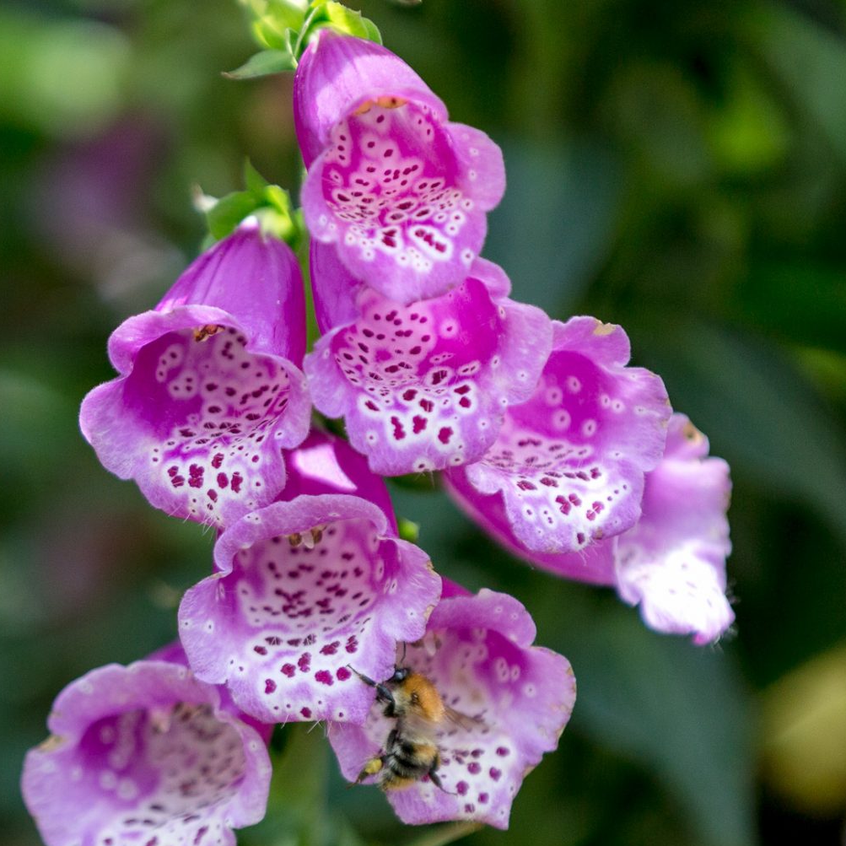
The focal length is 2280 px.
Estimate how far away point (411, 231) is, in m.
0.304
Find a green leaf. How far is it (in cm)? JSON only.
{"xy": [665, 715], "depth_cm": 42.9}
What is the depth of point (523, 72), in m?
0.445
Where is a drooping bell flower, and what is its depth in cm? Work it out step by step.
Pixel: (211, 384)
Edge pixels: (163, 509), (265, 233)
Apparent size = √((265 − 163)² + (509 − 233)²) = 294 px
True size ≈ 4.0 cm
Depth = focal length × true size ÷ apparent size = 2280 × 4.0 ÷ 294 = 31.0 cm
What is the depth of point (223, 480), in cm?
30.1
